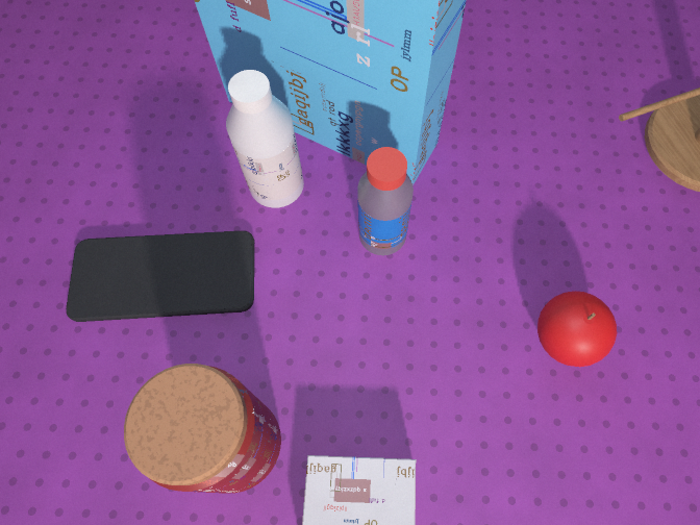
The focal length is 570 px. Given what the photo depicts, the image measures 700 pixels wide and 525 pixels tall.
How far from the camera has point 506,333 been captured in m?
0.48

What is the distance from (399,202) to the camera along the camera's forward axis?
43.6cm

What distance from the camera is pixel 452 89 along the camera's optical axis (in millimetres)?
587

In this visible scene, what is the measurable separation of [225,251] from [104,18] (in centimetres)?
32.3

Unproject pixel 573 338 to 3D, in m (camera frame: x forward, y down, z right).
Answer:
(0.429, 0.058, 0.173)

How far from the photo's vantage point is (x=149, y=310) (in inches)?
19.42

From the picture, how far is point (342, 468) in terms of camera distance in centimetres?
41.9

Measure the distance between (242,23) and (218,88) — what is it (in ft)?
0.47

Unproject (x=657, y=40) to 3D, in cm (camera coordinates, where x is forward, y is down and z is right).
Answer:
(60.8, -24.6, 34.0)

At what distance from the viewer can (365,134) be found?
0.51 meters

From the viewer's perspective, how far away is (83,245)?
519 mm

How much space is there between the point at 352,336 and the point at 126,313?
19.3cm

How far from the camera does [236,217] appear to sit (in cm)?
53.5

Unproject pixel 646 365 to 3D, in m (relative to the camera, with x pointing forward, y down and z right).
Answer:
(0.470, 0.088, 0.253)

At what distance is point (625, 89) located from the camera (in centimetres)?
58.3

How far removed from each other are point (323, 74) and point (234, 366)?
0.826ft

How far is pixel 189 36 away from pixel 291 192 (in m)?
0.24

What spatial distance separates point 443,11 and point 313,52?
0.12 meters
